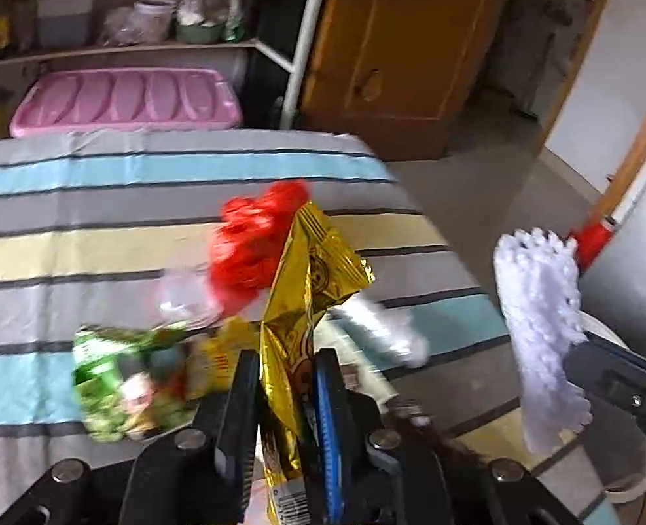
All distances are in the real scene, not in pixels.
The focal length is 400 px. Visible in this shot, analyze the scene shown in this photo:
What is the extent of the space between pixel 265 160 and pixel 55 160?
0.20 m

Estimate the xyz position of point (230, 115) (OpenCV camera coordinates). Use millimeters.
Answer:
(-206, -333, 851)

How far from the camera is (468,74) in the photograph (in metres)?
1.46

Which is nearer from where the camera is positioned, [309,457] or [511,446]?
[309,457]

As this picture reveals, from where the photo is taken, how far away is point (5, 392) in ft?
0.52

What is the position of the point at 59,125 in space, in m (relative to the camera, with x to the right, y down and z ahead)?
(-0.539, -0.286, 0.670)

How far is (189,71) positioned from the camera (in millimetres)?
1012

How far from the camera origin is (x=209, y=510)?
2.53 inches

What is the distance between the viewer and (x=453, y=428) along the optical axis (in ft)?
0.74

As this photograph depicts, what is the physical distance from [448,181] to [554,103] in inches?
52.08

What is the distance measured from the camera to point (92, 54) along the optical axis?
0.89 metres

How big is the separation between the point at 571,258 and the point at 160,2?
49.87 inches

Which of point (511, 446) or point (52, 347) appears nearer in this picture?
point (52, 347)

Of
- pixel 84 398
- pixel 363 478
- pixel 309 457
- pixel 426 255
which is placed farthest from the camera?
pixel 426 255

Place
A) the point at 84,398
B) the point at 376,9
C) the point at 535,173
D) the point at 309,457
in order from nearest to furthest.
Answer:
the point at 309,457, the point at 84,398, the point at 376,9, the point at 535,173

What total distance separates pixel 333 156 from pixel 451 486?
389 millimetres

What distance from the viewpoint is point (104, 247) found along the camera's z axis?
25.1 cm

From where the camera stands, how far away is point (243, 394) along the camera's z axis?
0.309ft

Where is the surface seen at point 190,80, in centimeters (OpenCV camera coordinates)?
(-34.5, -48.7, 95.7)

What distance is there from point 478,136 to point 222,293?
7.884 feet

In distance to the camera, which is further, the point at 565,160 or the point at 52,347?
the point at 565,160

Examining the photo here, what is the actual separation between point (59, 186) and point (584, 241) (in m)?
1.34

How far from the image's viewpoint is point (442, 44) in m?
1.29
